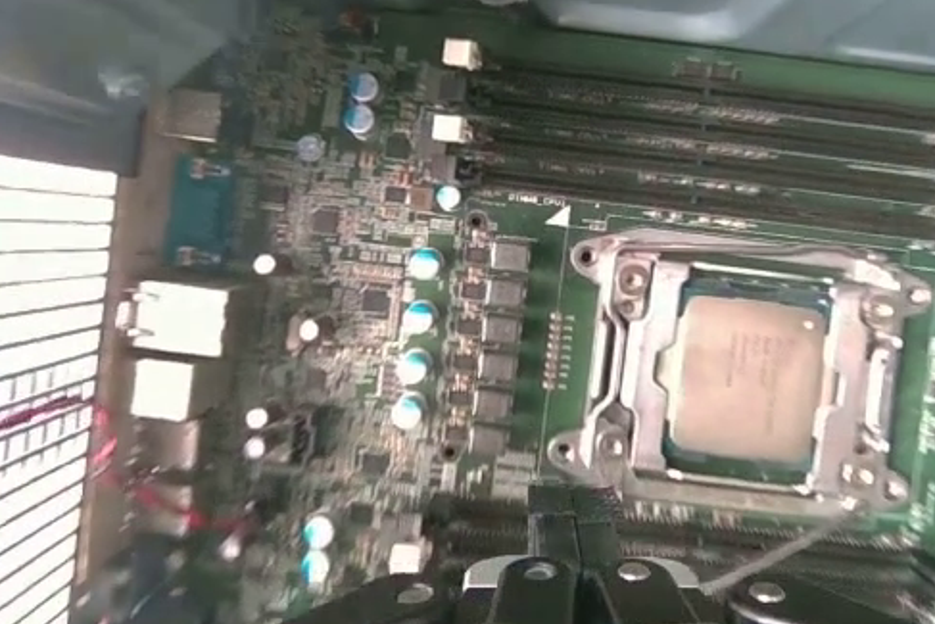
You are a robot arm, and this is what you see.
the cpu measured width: 4.6 cm
